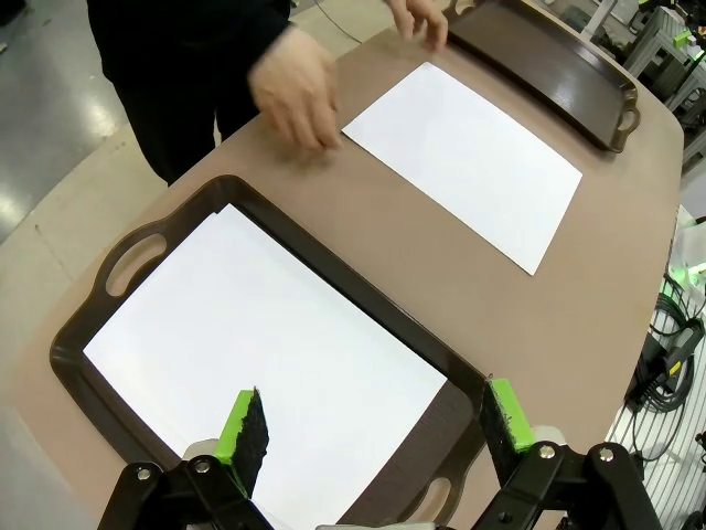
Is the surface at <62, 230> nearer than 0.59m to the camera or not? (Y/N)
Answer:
N
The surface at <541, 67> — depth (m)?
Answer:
The z-distance from the camera to the surface at <541, 67> is 0.605m.
